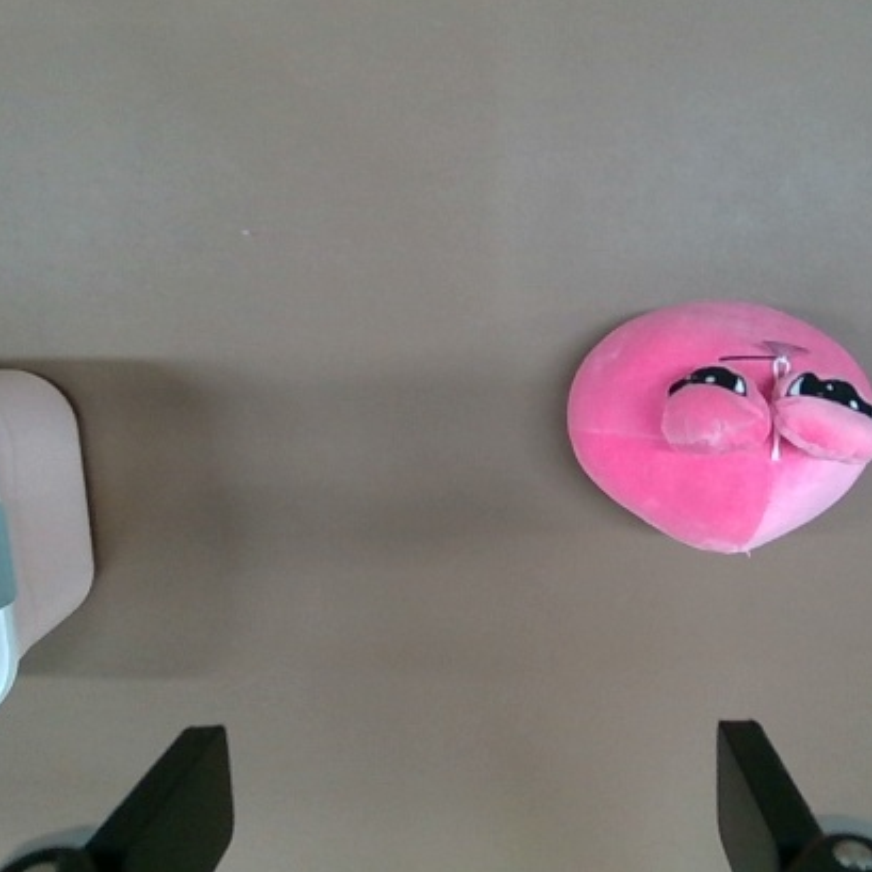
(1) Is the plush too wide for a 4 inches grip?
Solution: yes
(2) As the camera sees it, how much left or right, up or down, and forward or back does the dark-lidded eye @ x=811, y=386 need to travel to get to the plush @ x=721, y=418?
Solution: left by 2.1 inches / down by 0.7 inches / back by 1.1 inches
